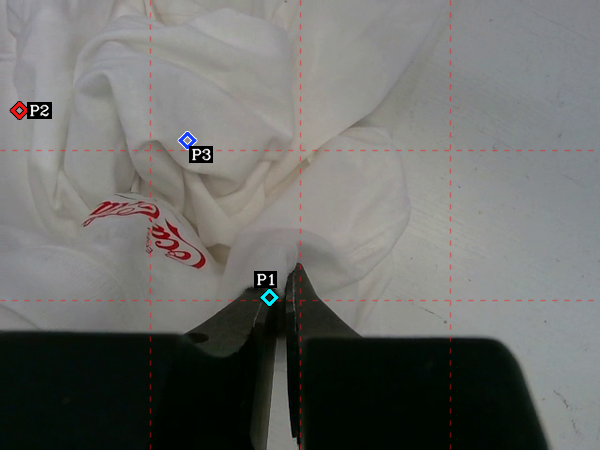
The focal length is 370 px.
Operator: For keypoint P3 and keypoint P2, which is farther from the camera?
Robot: Keypoint P2
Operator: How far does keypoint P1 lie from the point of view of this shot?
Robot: Approx. 10.5 cm
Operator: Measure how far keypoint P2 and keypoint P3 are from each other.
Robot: Approx. 12.0 cm
